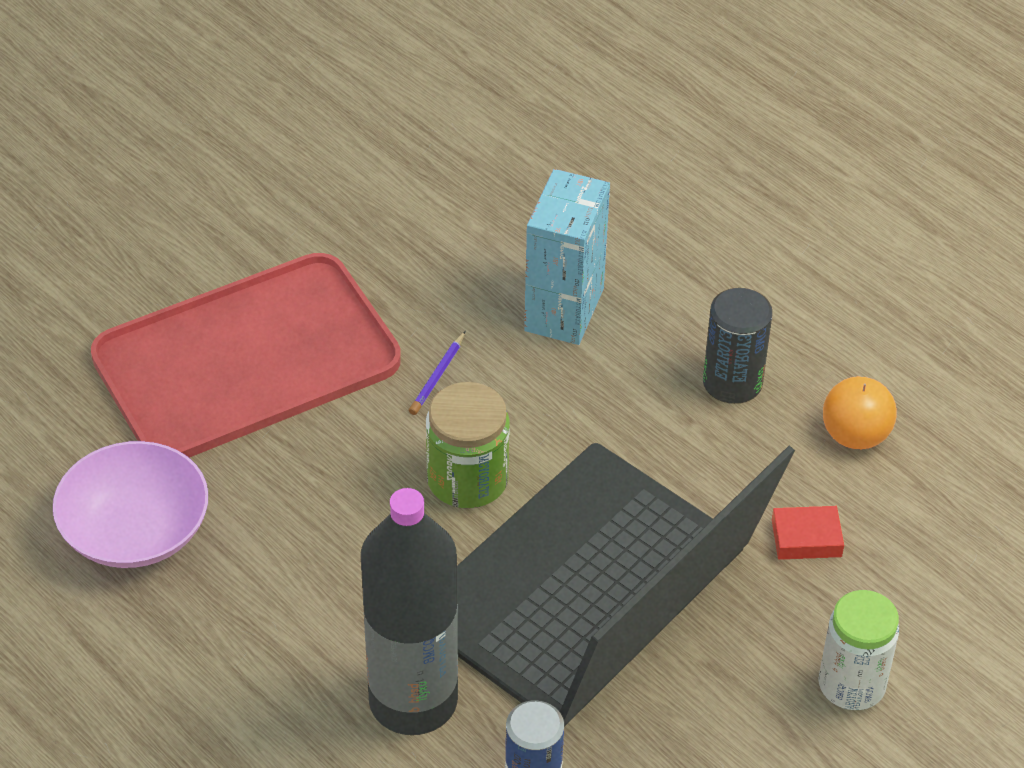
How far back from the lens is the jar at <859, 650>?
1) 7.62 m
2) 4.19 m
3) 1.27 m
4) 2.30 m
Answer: 4
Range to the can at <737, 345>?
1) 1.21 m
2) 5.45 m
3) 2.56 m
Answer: 3
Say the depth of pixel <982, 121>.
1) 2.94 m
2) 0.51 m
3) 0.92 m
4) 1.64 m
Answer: 1
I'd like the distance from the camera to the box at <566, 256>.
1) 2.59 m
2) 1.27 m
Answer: 1
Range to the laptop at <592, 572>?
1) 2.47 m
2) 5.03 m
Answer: 1
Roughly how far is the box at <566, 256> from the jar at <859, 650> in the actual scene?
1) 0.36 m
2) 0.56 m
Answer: 2
